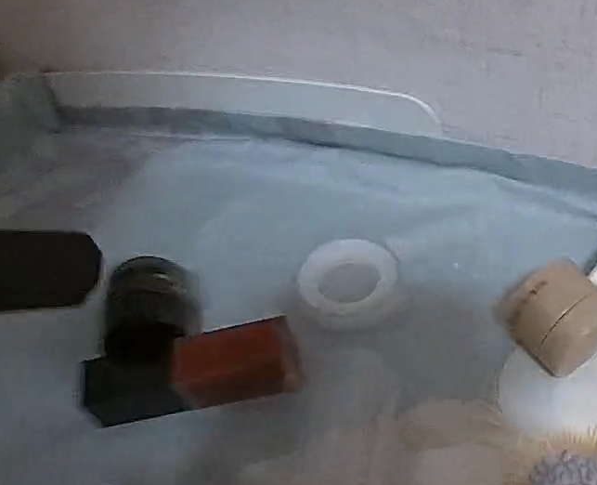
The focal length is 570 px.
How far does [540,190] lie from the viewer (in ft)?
0.745

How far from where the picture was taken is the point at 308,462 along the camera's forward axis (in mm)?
183

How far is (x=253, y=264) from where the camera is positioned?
0.791 ft

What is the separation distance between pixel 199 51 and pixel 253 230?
0.091 metres

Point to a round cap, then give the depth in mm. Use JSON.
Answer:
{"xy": [137, 347], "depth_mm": 200}

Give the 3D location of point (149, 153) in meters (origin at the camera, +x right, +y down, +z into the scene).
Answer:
(-0.079, -0.049, 0.296)

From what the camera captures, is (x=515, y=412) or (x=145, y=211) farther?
(x=145, y=211)

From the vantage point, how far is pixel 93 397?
19.3 centimetres

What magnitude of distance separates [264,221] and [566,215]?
5.16 inches

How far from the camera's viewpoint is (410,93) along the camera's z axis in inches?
9.14

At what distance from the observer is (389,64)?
227 mm

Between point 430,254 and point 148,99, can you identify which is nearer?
point 430,254

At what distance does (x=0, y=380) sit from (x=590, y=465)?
24.5 centimetres

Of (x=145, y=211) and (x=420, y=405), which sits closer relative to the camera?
(x=420, y=405)

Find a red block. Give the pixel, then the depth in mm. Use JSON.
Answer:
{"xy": [240, 365], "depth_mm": 186}

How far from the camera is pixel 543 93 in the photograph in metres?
0.200

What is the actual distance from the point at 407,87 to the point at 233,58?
8.1 centimetres

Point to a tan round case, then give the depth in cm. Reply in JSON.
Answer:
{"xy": [555, 314], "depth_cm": 17.8}

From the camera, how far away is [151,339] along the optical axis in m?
0.201

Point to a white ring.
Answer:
[346, 282]

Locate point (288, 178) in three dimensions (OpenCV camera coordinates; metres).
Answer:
(-0.005, -0.030, 0.263)
